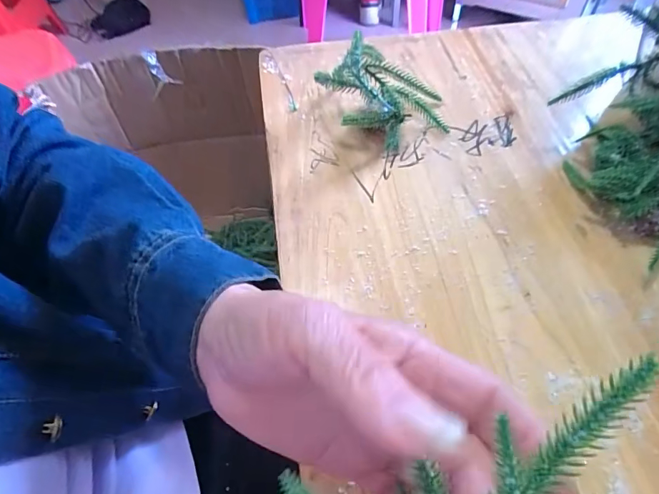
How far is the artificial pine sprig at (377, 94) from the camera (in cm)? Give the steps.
Edges: (345, 53), (448, 133)
Physical size ≈ 11.5 cm
Size in pixels = √((448 − 345)² + (133 − 53)²) = 130 px
Focal length ≈ 410 px
Depth = focal length × physical size ÷ size in pixels = 410 × 11.5 ÷ 130 = 36.3 cm
